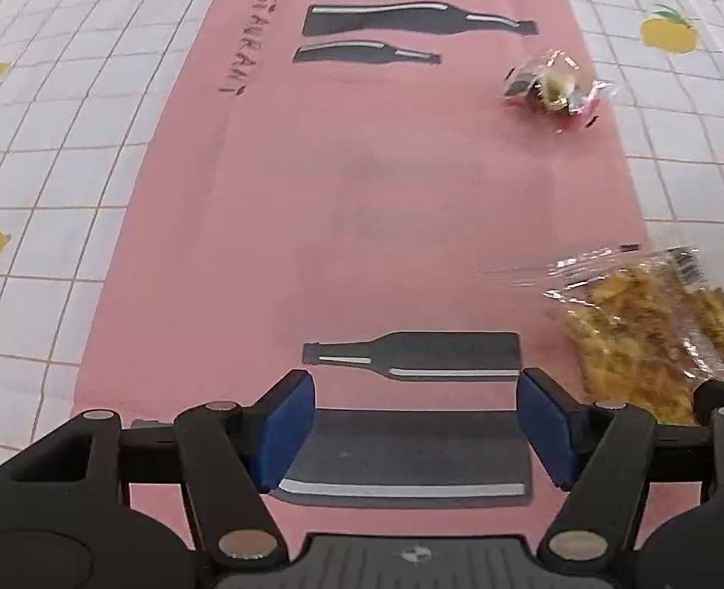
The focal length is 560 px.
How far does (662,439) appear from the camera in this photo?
0.292ft

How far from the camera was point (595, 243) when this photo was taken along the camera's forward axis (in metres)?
0.281

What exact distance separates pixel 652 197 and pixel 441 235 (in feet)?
0.431

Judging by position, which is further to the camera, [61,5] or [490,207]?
[61,5]

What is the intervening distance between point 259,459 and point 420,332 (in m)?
0.167

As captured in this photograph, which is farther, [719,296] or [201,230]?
[201,230]

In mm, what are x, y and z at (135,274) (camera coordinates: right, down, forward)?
(-118, -9, 278)

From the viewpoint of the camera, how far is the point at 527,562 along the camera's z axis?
59 mm

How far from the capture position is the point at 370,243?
0.284 m

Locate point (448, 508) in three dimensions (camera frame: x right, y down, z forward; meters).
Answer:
(0.034, 0.089, 0.221)

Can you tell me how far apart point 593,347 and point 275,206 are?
176mm

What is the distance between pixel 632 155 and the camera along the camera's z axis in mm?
312

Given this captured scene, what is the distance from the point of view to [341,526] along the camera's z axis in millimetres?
218

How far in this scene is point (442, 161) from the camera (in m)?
0.310

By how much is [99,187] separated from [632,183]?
31.7cm

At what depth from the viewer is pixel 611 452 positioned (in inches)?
3.21

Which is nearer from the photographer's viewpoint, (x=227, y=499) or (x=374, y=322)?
(x=227, y=499)

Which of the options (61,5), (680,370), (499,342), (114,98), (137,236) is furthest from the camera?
(61,5)

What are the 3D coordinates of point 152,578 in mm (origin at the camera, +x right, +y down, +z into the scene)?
(-25, 33, 56)

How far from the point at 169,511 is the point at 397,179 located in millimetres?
205

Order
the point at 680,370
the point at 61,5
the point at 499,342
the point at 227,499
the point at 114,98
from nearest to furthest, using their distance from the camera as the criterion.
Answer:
1. the point at 227,499
2. the point at 680,370
3. the point at 499,342
4. the point at 114,98
5. the point at 61,5

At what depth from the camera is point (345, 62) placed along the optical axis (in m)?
0.354

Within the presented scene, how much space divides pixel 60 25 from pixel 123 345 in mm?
326
